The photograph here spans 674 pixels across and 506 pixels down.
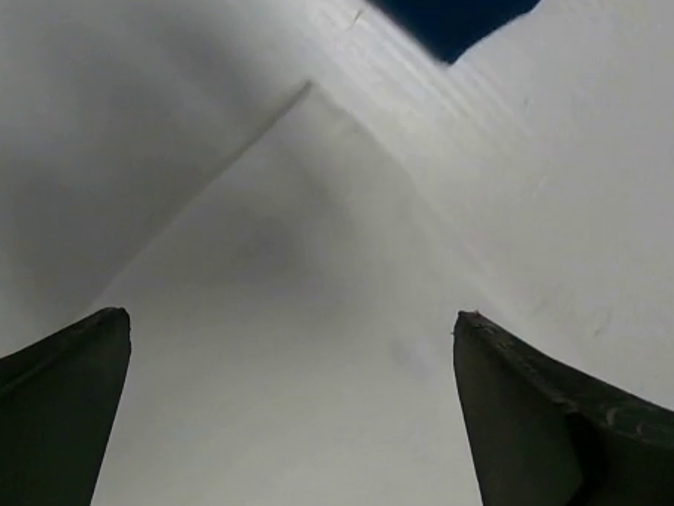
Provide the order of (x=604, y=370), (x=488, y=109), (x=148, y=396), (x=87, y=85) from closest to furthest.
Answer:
(x=87, y=85) → (x=488, y=109) → (x=148, y=396) → (x=604, y=370)

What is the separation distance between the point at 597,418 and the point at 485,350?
41 millimetres

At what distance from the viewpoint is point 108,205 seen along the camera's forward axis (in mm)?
205

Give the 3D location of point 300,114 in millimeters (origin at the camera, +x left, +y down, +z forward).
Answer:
(13, -48, 204)

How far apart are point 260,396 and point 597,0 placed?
0.642ft

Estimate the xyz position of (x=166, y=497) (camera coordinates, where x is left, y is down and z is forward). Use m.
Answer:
(0.077, 0.110, 0.258)

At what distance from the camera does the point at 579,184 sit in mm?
232

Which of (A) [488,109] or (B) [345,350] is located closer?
(A) [488,109]

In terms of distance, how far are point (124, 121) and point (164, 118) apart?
0.044ft

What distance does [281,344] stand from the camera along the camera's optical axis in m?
0.237

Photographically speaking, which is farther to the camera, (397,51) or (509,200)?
(509,200)

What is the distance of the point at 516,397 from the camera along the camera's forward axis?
0.104m

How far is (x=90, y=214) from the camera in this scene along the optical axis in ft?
0.672

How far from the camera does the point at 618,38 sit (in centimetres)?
21.2

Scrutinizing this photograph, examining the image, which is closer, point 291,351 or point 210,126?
point 210,126

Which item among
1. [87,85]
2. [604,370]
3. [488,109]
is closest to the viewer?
[87,85]

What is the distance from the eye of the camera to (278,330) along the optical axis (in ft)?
0.770

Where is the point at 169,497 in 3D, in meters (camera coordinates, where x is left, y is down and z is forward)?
(0.076, 0.110, 0.259)

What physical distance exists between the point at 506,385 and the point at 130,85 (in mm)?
152

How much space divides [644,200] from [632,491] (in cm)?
20.0

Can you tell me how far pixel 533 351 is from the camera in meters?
0.114

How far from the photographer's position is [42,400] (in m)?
0.100

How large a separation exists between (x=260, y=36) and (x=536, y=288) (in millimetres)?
148
